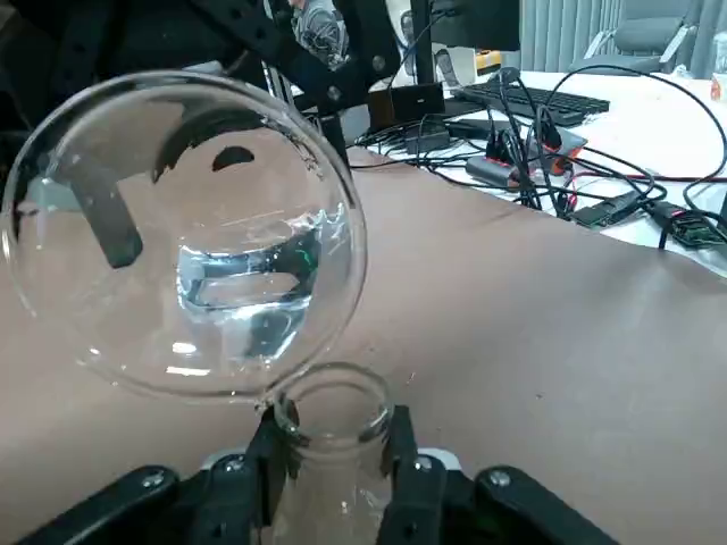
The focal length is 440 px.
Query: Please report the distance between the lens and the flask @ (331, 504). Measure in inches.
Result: 6.3 inches
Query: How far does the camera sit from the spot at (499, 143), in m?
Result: 0.661 meters
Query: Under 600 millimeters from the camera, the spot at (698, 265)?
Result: Yep
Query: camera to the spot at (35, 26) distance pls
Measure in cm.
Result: 20.6 centimeters
